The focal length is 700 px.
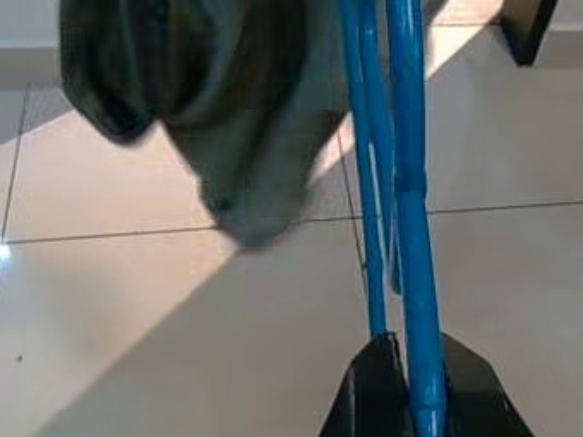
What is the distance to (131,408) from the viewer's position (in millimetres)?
925

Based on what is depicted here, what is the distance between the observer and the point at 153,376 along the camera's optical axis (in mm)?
948

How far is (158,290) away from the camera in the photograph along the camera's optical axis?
3.343 feet

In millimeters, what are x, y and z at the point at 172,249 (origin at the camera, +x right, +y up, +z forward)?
(-176, -47, 1056)

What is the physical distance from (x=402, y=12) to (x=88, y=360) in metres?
0.949

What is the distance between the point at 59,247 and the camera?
1.066 m

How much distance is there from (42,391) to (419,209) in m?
0.962

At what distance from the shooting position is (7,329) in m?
1.003

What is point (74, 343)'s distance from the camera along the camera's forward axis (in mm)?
983

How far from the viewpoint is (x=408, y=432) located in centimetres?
7.2

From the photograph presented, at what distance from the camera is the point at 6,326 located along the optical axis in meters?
1.006

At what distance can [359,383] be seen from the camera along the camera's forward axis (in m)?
0.080

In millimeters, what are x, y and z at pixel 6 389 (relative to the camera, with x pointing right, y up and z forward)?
(-383, -232, 956)

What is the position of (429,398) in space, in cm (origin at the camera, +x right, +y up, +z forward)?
(1.5, -2.0, 7.4)
